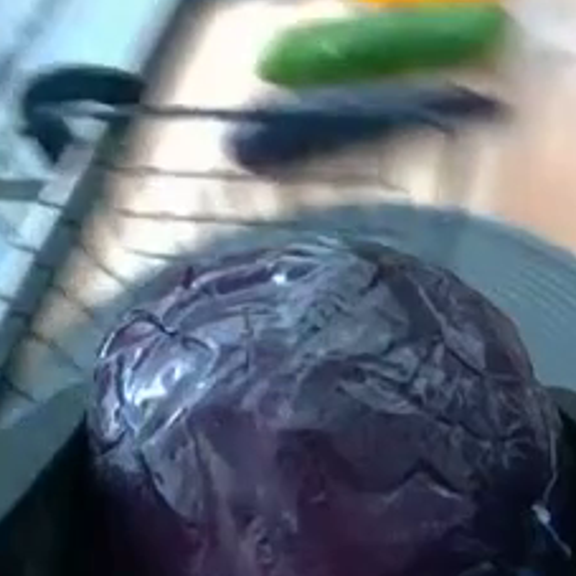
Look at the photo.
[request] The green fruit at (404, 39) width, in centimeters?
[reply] 4.1
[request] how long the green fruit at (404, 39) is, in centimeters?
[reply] 15.5
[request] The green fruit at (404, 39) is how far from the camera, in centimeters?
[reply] 51.1
